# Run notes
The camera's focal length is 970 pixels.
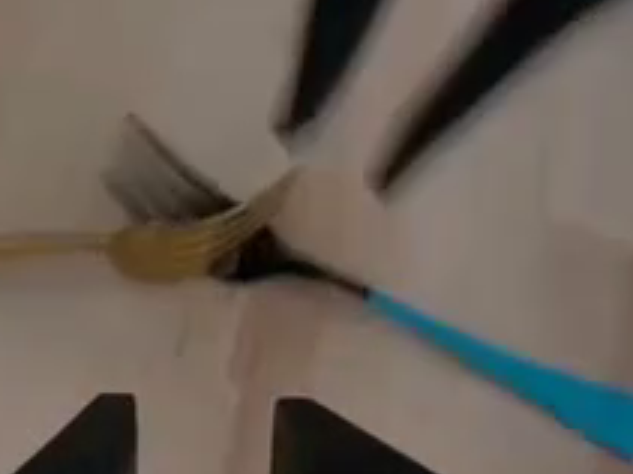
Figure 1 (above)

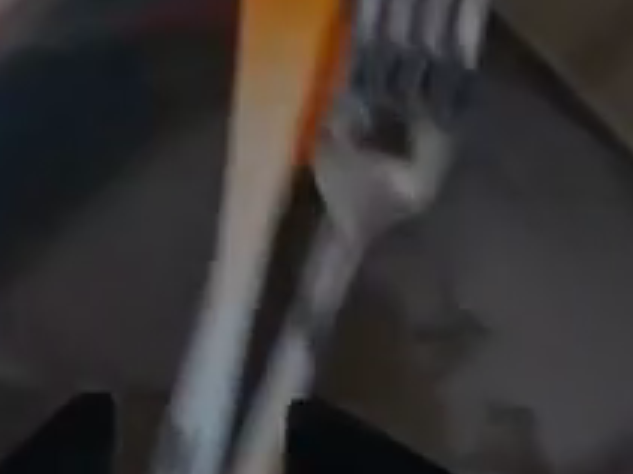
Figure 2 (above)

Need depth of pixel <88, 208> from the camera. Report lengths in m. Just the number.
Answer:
0.21
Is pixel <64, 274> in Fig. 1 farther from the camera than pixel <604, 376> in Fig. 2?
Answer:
yes
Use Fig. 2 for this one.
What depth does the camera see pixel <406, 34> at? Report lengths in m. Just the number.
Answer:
0.20
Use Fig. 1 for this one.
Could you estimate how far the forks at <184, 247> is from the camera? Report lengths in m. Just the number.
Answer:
0.28
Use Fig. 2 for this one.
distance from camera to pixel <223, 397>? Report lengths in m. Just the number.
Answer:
0.19
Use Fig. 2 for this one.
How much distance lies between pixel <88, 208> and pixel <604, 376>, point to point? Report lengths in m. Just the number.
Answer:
0.11
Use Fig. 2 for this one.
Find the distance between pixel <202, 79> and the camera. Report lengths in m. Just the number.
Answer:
0.21
